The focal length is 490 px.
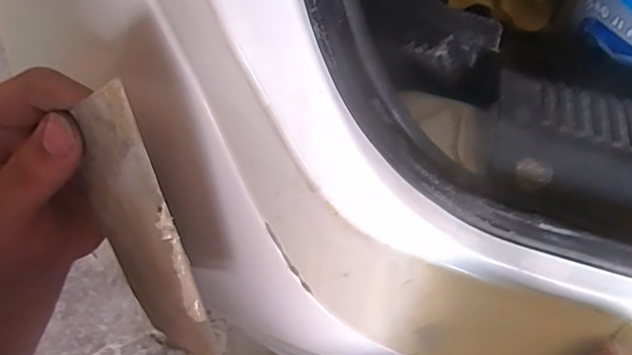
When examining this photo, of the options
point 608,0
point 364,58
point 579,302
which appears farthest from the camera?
point 608,0

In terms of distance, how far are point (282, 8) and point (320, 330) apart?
0.573 ft

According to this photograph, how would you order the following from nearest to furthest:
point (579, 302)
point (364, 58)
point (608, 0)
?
1. point (364, 58)
2. point (579, 302)
3. point (608, 0)

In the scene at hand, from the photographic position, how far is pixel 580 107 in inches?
11.37

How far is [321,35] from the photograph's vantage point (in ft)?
0.741

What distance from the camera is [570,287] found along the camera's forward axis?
0.262 m

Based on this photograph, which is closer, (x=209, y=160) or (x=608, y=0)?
(x=209, y=160)

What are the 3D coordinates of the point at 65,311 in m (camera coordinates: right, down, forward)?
(-0.437, 0.235, 0.864)

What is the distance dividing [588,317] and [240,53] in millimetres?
233

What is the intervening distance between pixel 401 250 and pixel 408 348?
0.055 metres

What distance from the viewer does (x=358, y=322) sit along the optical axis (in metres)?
0.276

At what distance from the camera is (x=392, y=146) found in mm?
256

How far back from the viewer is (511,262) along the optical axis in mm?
268

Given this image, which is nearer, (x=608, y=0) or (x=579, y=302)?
(x=579, y=302)

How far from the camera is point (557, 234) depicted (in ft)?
0.811

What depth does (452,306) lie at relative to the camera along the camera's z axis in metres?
0.277

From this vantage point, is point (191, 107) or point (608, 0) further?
point (608, 0)

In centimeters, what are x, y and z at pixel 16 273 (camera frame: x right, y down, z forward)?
(-15.7, 5.0, 26.0)

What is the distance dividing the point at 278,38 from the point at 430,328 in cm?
17.7

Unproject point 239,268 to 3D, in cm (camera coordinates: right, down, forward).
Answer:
(-4.4, 5.2, 28.1)

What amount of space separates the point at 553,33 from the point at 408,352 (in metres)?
0.324

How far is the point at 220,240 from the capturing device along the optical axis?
280 millimetres

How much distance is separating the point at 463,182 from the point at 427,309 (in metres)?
0.075
